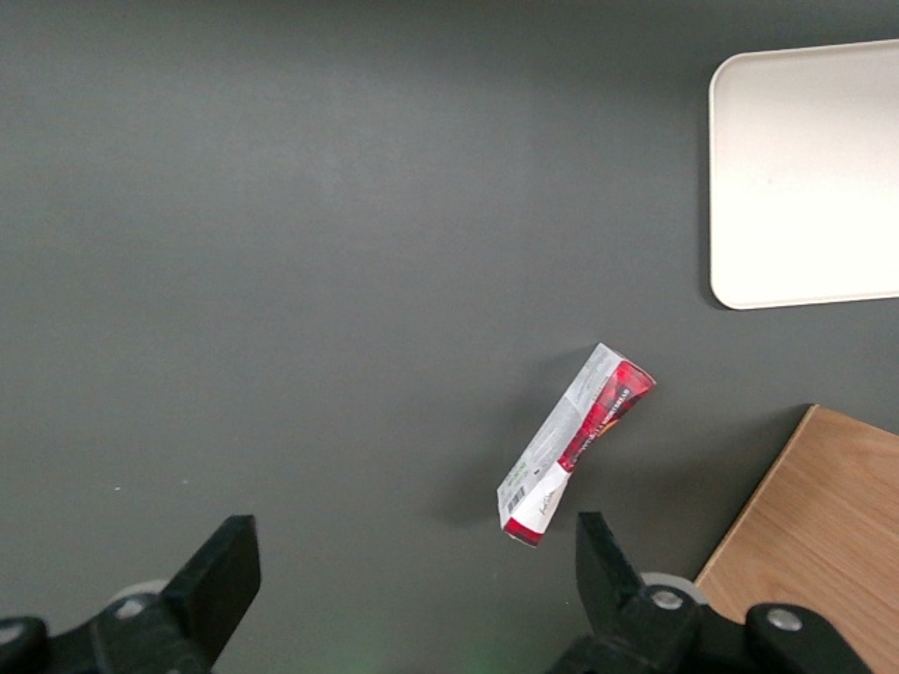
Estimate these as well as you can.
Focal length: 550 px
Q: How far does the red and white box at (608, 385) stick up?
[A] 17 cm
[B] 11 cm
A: B
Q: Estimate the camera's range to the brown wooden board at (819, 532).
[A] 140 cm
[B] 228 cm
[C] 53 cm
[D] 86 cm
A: C
